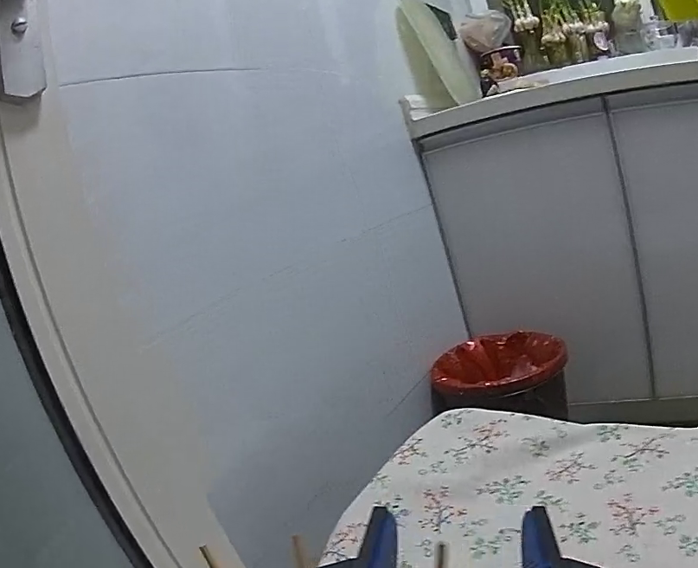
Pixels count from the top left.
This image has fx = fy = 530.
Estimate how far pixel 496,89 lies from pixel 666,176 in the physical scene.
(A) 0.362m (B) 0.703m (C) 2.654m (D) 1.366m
B
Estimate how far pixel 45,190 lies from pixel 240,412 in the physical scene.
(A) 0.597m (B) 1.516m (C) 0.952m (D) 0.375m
D
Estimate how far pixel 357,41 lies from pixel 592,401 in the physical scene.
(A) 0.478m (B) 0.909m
B
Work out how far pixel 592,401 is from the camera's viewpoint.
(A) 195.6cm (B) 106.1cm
B
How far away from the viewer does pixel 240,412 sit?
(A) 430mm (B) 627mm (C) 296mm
B
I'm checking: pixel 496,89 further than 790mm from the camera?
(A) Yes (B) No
A
